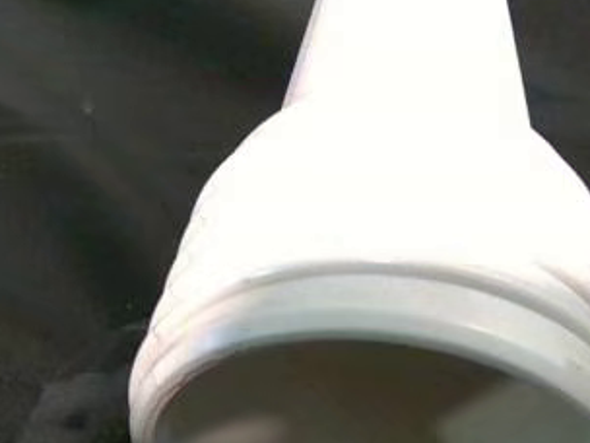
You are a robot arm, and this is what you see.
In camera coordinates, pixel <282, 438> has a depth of 0.079 m.
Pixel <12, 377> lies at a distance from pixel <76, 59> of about 0.108 m.
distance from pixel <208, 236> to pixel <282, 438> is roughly 0.023 m
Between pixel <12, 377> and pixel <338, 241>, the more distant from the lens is pixel <12, 377>.
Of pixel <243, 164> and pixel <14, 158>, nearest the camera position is pixel <243, 164>.
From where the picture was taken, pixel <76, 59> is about 0.204 m away.
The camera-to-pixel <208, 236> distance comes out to 0.071 m.
